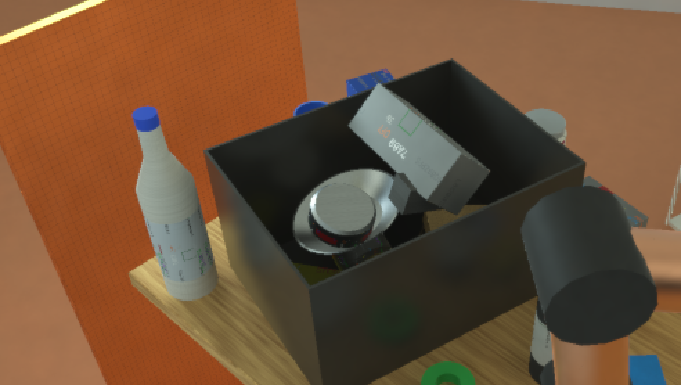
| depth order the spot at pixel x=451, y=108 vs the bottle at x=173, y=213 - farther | spot at pixel x=451, y=108 |
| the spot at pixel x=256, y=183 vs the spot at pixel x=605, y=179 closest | spot at pixel x=256, y=183 |
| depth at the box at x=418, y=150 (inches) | 42.0 |
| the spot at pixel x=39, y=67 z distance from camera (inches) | 53.7 |
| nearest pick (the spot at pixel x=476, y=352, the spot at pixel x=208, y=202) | spot at pixel x=476, y=352 |
